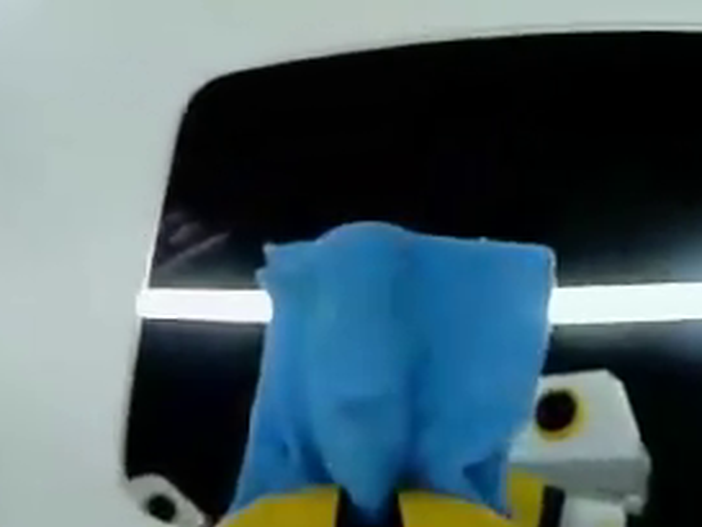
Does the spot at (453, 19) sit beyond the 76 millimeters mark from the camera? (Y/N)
Y.
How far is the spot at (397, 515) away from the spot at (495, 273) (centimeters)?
5.6 centimeters.
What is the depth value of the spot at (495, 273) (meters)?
0.117 meters.
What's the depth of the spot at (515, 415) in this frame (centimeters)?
11.2 centimeters.
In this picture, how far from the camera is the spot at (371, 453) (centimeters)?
10.6 centimeters.
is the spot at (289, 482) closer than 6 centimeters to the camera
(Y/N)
N.
